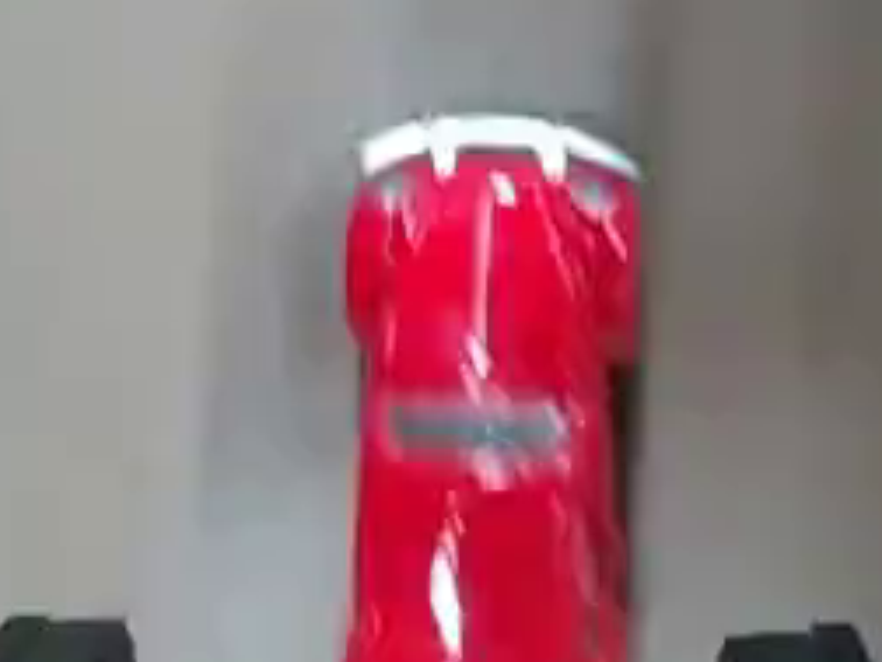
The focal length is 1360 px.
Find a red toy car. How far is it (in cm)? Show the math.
Pixel: (495, 225)
Edges: (363, 482), (619, 484)
Apparent size = √((619 - 363)² + (484 - 482)²) = 256 px
Real size ≈ 3.9 cm
Distance from the camera = focal length × real size / apparent size = 1360 × 3.9 / 256 = 20.7 cm
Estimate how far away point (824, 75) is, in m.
0.209
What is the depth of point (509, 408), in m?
0.197
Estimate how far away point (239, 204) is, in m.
0.221
